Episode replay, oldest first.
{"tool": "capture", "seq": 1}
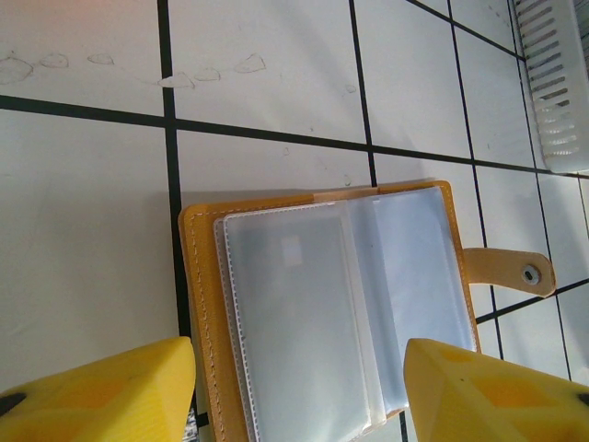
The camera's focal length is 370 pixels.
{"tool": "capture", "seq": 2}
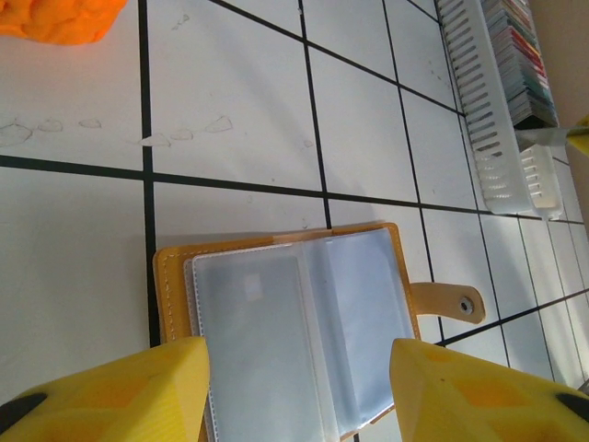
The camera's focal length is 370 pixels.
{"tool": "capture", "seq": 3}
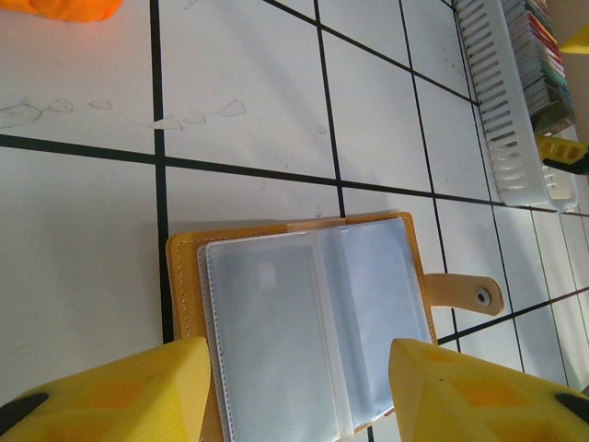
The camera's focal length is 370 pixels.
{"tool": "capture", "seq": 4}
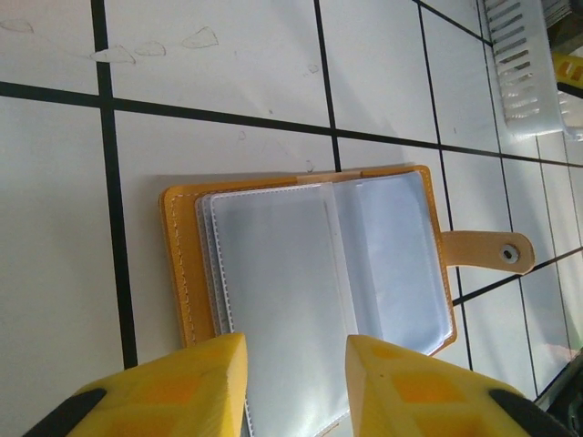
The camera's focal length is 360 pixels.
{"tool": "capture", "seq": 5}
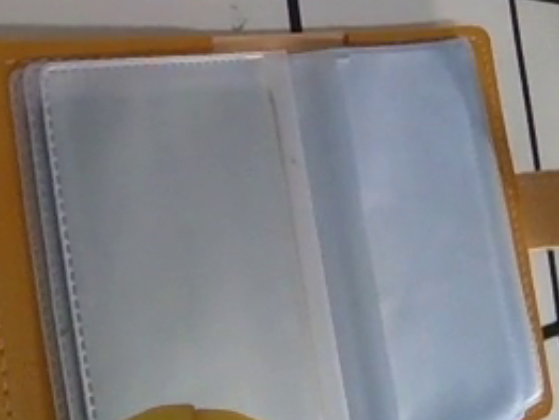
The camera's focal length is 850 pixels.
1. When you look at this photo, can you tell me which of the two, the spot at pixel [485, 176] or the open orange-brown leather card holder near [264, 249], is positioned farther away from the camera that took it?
The spot at pixel [485, 176]
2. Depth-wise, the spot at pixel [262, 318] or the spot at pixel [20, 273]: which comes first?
The spot at pixel [20, 273]
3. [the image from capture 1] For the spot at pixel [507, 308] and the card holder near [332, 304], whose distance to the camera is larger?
The spot at pixel [507, 308]
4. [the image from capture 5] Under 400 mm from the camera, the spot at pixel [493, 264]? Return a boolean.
True
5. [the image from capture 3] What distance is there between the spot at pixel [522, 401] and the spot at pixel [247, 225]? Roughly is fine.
118 mm
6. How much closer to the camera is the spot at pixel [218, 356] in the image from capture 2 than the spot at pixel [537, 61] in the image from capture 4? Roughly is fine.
142 mm
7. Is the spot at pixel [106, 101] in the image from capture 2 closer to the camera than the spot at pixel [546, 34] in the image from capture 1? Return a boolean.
True
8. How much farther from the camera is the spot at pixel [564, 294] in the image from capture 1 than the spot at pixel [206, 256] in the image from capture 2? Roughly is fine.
154 mm
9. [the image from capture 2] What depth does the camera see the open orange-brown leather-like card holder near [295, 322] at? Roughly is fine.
165 mm
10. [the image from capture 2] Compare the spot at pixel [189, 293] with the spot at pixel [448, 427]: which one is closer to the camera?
The spot at pixel [448, 427]
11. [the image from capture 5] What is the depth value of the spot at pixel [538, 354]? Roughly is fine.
230 mm
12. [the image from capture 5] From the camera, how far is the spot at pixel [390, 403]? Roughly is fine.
183 mm
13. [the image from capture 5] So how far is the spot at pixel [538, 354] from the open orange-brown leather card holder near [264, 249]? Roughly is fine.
103 mm
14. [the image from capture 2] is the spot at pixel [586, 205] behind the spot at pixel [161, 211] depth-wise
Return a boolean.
True
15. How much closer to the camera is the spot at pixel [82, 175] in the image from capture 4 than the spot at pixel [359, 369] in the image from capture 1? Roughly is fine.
45 mm
